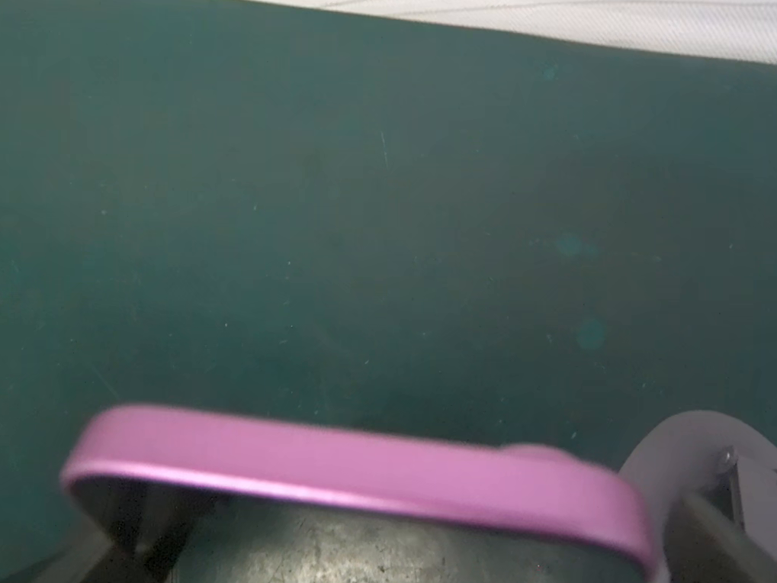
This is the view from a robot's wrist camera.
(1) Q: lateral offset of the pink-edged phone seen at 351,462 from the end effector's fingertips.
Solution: left: 6 mm
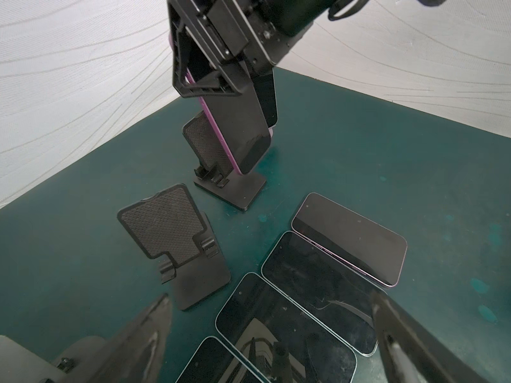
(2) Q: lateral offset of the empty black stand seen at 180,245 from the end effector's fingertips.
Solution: left: 101 mm
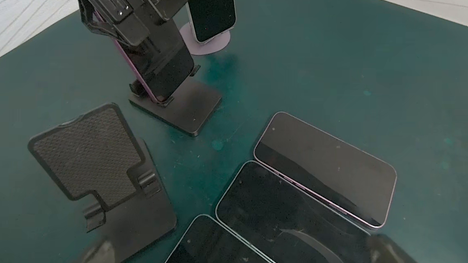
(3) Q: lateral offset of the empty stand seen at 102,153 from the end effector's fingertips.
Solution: left: 114 mm
